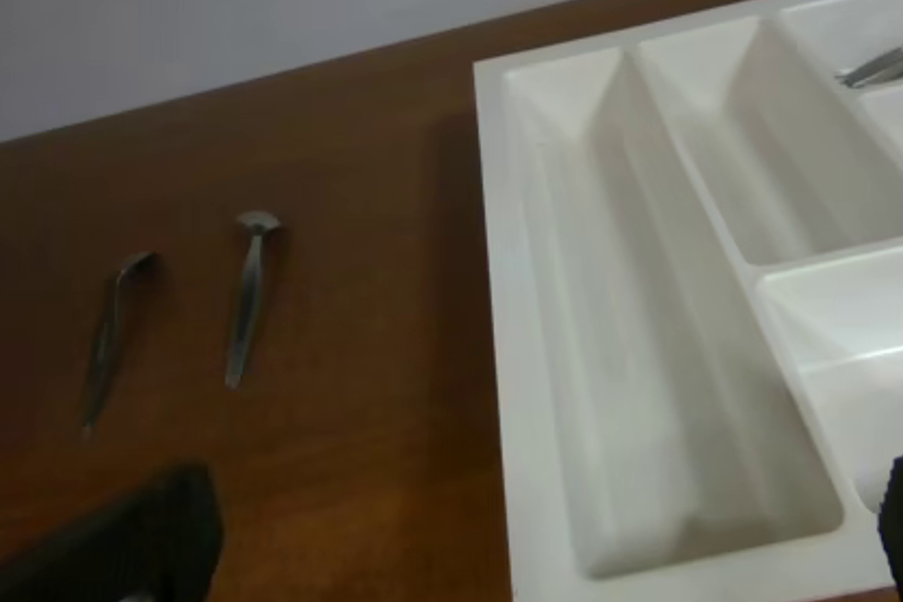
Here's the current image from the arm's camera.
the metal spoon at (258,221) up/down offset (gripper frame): down: 10.2 cm
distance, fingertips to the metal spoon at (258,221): 37.9 cm
